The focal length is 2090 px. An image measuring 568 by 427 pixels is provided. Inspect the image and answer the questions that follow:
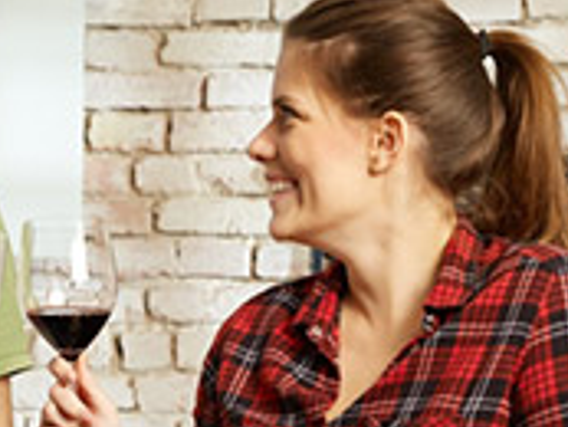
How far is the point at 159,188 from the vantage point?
365cm

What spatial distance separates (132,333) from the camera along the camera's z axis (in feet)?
12.0

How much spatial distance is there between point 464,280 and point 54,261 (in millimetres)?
380

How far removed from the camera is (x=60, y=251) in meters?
1.83

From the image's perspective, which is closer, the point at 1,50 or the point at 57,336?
the point at 57,336

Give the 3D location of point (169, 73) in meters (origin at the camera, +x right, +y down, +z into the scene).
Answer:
(-0.20, -0.24, 3.64)

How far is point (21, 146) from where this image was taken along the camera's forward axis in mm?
3626

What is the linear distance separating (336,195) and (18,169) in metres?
1.76

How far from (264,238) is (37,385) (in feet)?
1.62

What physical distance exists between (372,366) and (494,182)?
0.22m

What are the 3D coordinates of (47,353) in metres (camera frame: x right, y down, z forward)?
(-0.42, 0.25, 3.70)

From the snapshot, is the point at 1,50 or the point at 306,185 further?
the point at 1,50

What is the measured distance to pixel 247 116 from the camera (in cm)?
362

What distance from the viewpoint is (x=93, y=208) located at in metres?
3.67

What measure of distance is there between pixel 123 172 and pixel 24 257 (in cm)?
183

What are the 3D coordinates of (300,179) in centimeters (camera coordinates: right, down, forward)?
(2, -3, 196)

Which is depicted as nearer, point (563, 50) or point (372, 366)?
point (372, 366)

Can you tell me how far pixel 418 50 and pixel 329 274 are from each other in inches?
9.6

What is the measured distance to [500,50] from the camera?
2060 mm

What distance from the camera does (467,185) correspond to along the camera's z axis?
2.02 m

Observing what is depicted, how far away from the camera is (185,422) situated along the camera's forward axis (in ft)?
12.0
